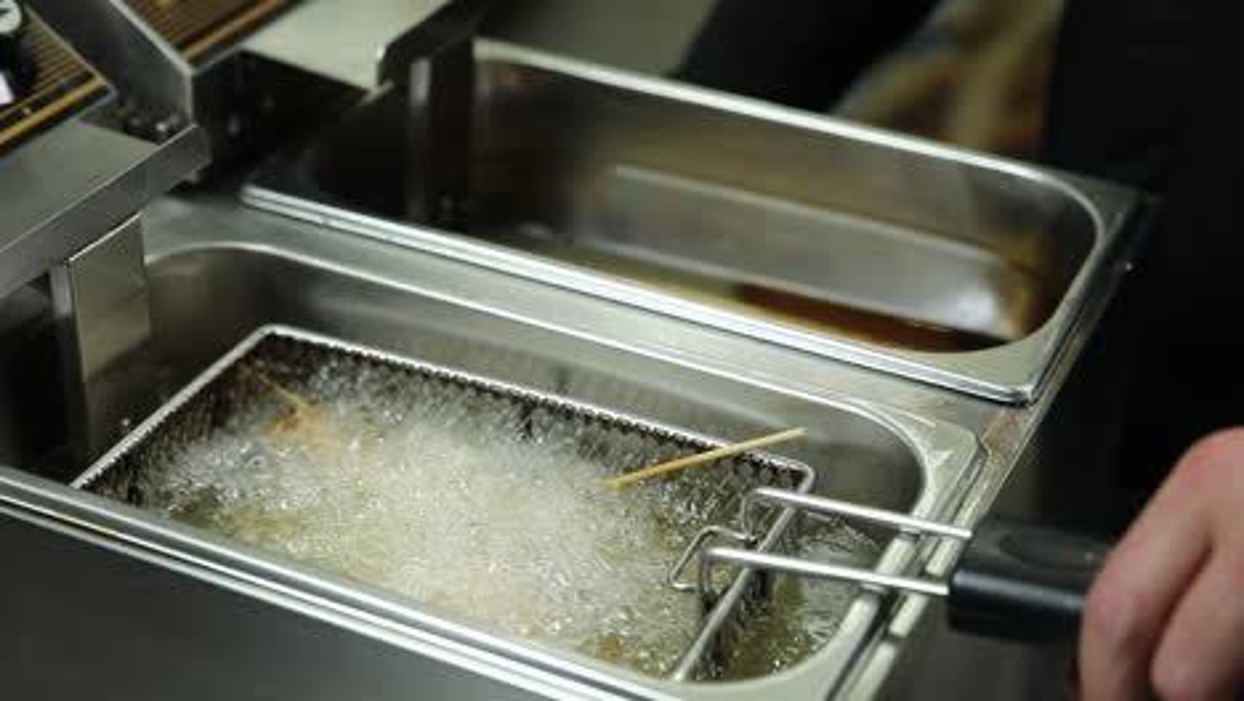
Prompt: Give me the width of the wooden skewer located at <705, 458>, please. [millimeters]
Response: About 3 mm.

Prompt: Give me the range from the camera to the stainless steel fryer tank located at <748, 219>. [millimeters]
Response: About 1252 mm.

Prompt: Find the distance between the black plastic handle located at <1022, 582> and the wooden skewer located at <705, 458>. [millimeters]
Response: About 176 mm.

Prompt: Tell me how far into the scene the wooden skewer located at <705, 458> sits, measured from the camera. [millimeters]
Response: About 1061 mm.

